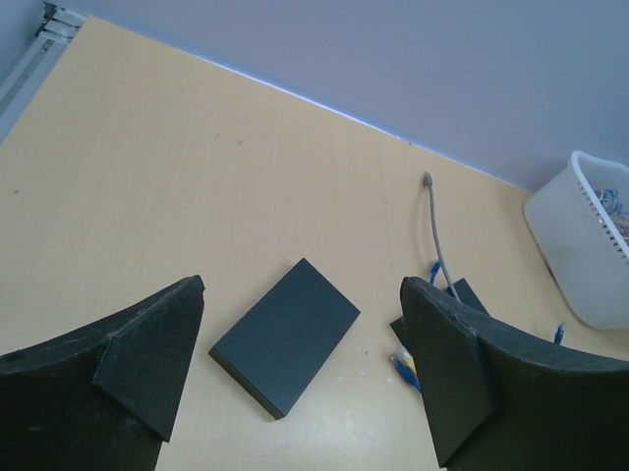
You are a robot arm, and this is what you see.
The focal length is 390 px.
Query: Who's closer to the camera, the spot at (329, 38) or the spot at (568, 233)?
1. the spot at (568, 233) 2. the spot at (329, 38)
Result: 2.
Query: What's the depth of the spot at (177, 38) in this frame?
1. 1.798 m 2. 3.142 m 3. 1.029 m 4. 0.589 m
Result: 4.
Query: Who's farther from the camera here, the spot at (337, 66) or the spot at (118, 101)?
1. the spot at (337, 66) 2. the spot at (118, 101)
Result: 1.
